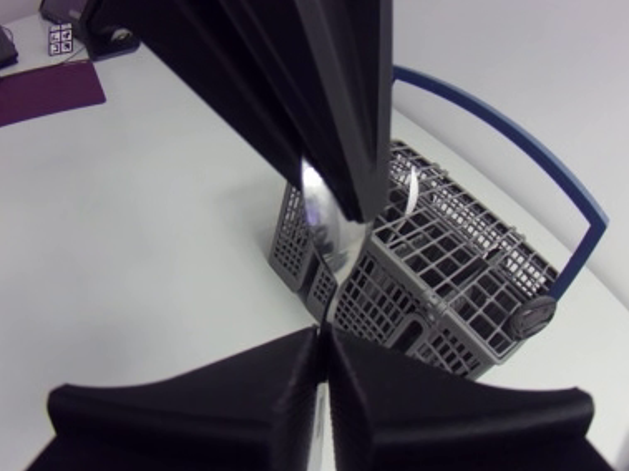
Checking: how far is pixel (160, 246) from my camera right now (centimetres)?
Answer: That's 35.1 centimetres.
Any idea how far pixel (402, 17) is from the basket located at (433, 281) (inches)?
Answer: That's roughly 27.4 inches.
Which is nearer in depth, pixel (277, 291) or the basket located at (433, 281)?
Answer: The basket located at (433, 281) is closer to the camera.
